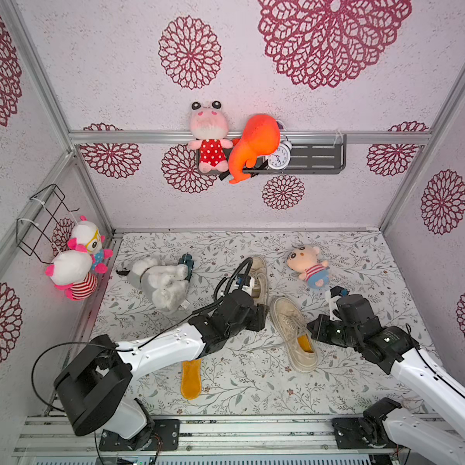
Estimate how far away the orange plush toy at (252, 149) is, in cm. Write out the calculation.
Edge pixels: (236, 182), (269, 116)
Physical size ≈ 21.4 cm
Size in pixels = √((269 - 236)² + (182 - 116)²) = 74 px
Focal length ≈ 290 px
Depth = focal length × physical size / size in pixels = 290 × 21.4 / 74 = 83.9 cm
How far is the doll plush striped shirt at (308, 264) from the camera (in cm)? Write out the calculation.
Edge pixels: (308, 245), (308, 284)
Physical size ≈ 14.4 cm
Size in pixels = 284 - 245 = 39 px
Depth = focal length × physical size / size in pixels = 290 × 14.4 / 39 = 107.1 cm
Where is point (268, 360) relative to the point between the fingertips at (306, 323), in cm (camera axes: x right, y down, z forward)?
-9.6, 13.1, 7.7
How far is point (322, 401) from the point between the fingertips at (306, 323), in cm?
22.5
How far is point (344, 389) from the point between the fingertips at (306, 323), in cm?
22.9
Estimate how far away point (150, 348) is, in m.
0.504
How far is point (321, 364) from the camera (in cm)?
87.8
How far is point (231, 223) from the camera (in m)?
1.263
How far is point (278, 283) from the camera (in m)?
1.073
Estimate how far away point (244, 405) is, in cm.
80.8
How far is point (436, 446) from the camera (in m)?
0.532
